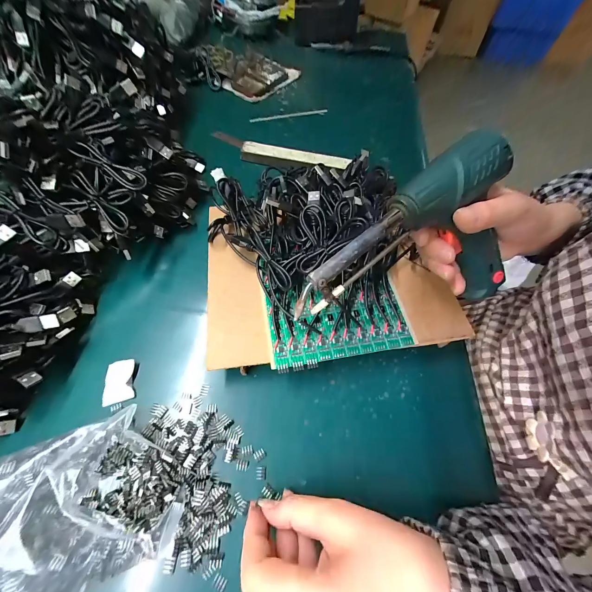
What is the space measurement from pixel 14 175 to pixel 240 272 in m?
0.225

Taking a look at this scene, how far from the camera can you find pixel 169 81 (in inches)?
20.16

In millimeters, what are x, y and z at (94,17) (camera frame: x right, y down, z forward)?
(-243, -336, 320)

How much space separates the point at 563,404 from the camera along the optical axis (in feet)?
0.696

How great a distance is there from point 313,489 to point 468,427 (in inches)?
7.06

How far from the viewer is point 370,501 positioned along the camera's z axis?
0.224m

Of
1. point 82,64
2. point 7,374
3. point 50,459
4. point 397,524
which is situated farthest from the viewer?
point 82,64

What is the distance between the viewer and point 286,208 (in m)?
0.265

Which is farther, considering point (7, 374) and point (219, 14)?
point (219, 14)

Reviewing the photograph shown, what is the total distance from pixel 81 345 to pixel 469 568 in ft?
1.204

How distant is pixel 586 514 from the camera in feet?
0.788

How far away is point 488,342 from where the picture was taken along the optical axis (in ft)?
1.038

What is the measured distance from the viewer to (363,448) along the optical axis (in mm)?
240

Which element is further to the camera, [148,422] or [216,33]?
[216,33]

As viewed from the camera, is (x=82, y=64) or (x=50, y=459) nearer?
(x=50, y=459)

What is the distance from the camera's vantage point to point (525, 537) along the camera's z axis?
18.3cm

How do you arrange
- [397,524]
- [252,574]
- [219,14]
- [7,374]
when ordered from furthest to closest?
1. [219,14]
2. [7,374]
3. [397,524]
4. [252,574]

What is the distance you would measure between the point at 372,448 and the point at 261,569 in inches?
5.11

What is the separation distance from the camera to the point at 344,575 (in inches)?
5.55

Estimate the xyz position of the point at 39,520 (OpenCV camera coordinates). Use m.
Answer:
(-0.197, 0.172, 0.204)

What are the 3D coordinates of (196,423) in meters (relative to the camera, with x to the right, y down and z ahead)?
(-0.093, 0.119, 0.247)

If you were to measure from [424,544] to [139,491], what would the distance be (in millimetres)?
209

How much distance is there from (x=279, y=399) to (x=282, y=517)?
0.308 ft
